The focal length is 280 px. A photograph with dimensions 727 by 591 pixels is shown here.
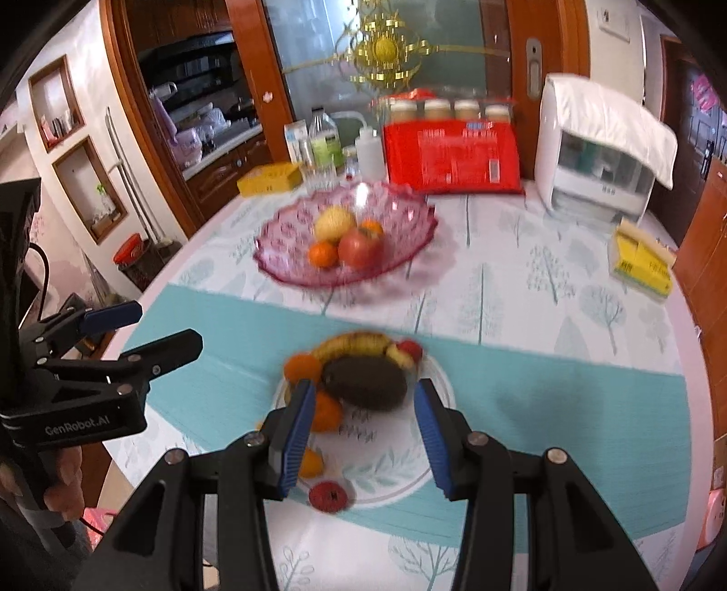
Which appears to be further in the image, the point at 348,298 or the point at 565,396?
the point at 348,298

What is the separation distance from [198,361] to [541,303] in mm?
502

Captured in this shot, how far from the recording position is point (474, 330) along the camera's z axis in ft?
1.064

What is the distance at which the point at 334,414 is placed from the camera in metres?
0.257

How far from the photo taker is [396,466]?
0.242 m

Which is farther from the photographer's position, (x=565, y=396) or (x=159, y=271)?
(x=159, y=271)

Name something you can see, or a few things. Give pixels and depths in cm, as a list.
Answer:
- dark avocado (363, 382): 24.9 cm
- small red fruit (328, 497): 20.8 cm

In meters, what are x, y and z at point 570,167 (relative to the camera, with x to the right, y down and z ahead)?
(0.372, -0.264, 0.347)

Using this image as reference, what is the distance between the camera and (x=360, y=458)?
252 mm

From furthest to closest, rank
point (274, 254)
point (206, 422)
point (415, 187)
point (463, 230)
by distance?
1. point (415, 187)
2. point (463, 230)
3. point (274, 254)
4. point (206, 422)

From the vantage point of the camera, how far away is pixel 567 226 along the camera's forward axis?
0.425m

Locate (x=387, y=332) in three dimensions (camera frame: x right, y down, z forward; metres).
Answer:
(0.028, 0.024, 0.343)

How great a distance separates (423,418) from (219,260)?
21.19 inches

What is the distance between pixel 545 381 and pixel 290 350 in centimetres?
31.6

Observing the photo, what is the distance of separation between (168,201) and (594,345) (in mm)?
1639

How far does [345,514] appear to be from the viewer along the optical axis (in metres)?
0.216

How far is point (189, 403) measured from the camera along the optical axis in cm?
31.4

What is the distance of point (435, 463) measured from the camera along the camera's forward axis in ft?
0.259
